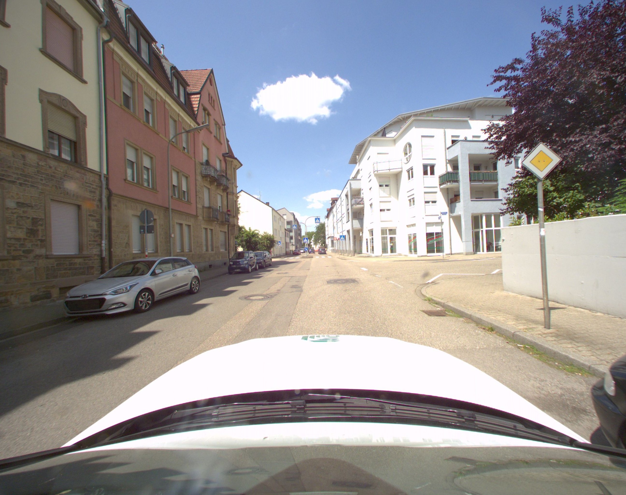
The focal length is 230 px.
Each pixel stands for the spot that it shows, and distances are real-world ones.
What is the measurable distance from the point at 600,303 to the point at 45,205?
14449mm

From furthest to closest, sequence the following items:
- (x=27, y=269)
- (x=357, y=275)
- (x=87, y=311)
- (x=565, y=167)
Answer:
1. (x=357, y=275)
2. (x=27, y=269)
3. (x=565, y=167)
4. (x=87, y=311)

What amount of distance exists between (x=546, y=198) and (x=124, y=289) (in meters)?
11.4

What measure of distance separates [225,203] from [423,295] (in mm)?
20665

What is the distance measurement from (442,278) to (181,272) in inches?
397

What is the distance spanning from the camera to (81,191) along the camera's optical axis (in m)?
8.72

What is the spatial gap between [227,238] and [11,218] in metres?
16.3

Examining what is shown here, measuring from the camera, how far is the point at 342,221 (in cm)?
4118

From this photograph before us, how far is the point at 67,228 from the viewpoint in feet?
27.4

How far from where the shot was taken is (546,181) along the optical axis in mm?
6410

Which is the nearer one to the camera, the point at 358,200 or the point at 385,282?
the point at 385,282

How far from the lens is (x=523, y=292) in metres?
5.71

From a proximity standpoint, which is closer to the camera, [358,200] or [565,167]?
[565,167]

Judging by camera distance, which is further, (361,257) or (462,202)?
(361,257)

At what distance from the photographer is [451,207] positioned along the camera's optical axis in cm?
2318

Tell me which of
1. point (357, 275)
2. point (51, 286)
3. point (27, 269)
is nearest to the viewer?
point (27, 269)

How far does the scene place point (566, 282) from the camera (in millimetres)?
4739

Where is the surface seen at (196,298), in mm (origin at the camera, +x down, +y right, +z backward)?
(1770, -4118, -8006)

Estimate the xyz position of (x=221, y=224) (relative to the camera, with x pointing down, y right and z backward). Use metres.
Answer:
(-1.97, -8.81, -21.45)

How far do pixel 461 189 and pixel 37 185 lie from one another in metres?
26.6

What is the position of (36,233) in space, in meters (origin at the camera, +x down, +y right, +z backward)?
(-0.37, -8.66, -7.21)

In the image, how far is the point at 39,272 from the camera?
7.33 metres

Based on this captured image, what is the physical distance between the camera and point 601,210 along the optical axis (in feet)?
16.8
